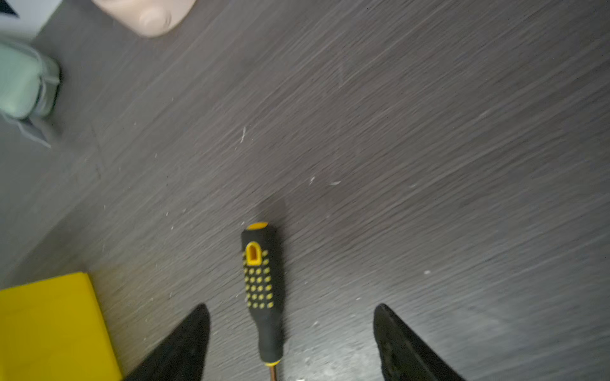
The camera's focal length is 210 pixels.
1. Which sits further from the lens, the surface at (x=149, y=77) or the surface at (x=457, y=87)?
The surface at (x=149, y=77) is more distant.
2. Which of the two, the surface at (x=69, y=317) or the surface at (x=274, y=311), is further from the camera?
My answer is the surface at (x=69, y=317).
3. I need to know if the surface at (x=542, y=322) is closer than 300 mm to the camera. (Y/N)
Y
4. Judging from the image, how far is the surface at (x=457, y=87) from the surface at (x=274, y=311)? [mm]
180 mm or so.
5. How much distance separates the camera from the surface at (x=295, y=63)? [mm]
The camera is 169 mm from the surface at (x=295, y=63).
